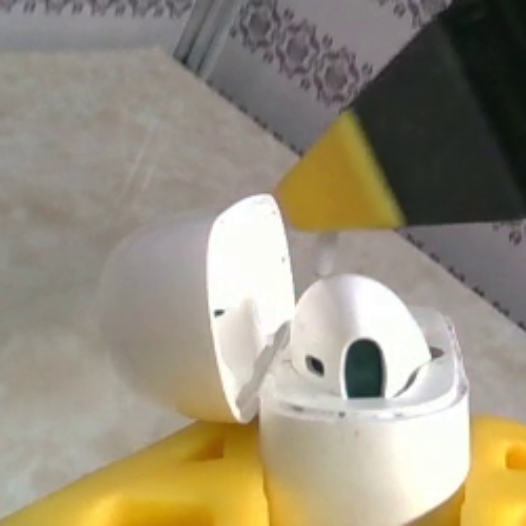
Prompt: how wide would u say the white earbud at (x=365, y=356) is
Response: Close to 1.3cm.

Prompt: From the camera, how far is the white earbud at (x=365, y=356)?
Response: Maybe 7.6cm.

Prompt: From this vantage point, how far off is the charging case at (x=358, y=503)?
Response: Maybe 7.1cm.

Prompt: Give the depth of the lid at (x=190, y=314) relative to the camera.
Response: Maybe 7.8cm.

